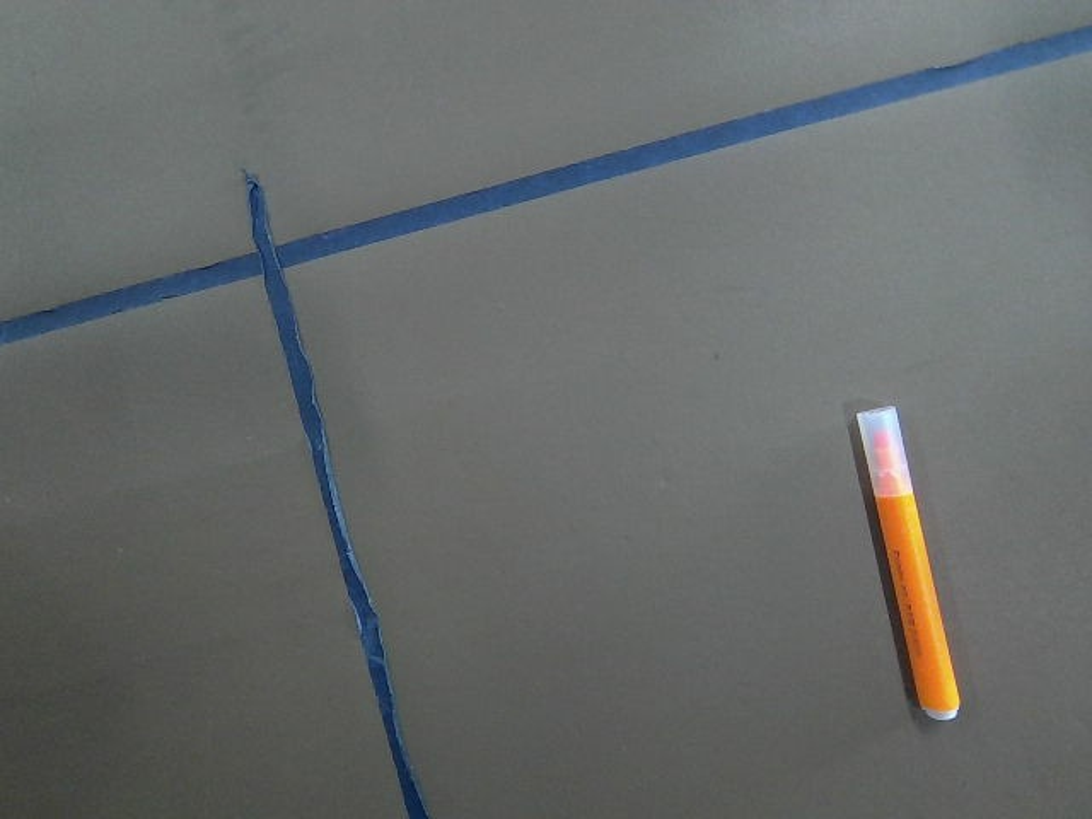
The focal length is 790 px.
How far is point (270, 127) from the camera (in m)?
0.340
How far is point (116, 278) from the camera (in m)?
0.346
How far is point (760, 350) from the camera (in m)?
0.337
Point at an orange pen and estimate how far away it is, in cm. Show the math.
Pixel: (881, 435)
Edge pixels: (875, 411), (943, 719)
Span in the image = sqrt((943 - 875)**2 + (719 - 411)**2) = 315 px
Actual span ~ 13.2 cm
Depth = focal length * actual span / span in the image = 790 * 13.2 / 315 = 33.1 cm
